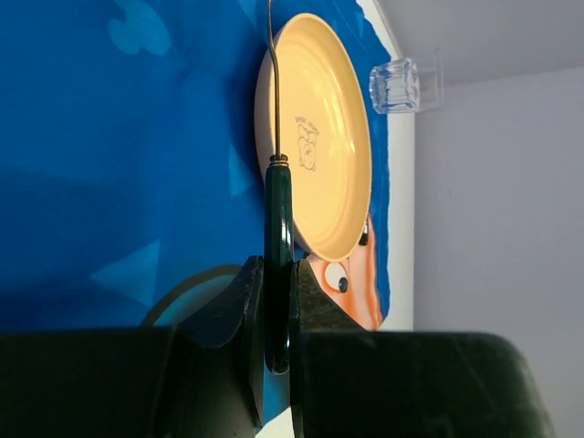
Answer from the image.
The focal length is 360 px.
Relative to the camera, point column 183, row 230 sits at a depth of 183 mm.
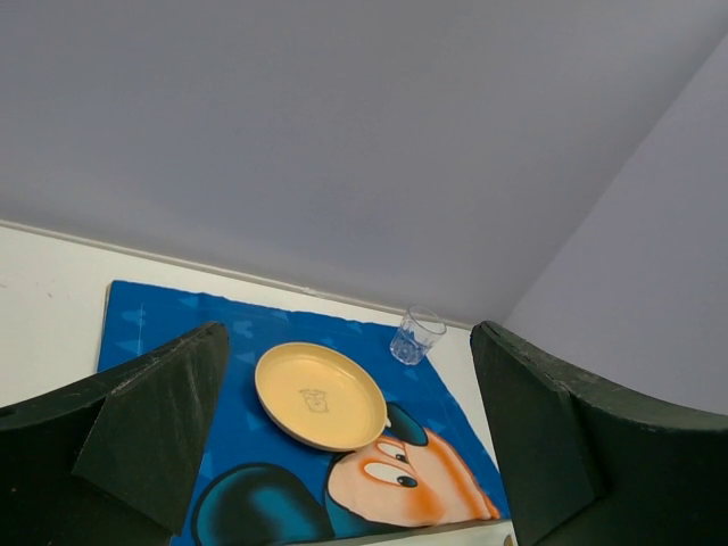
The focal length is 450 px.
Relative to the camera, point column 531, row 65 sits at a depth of 775 mm.
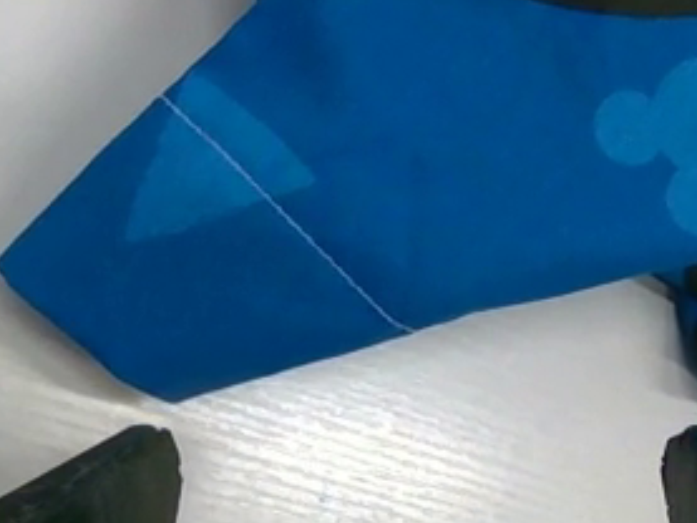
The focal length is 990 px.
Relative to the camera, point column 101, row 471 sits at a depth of 127 mm.
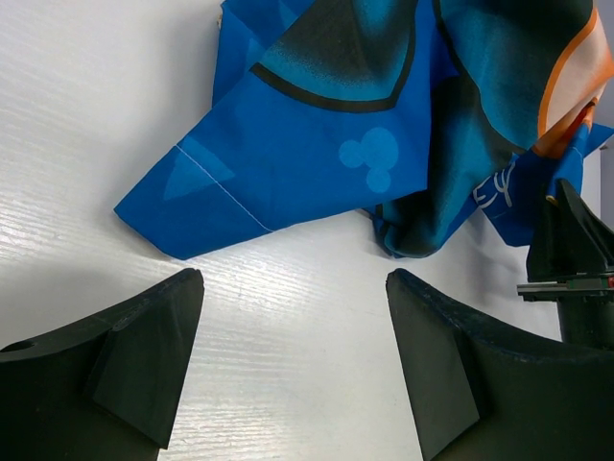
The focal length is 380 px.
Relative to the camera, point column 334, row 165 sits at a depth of 194 mm.
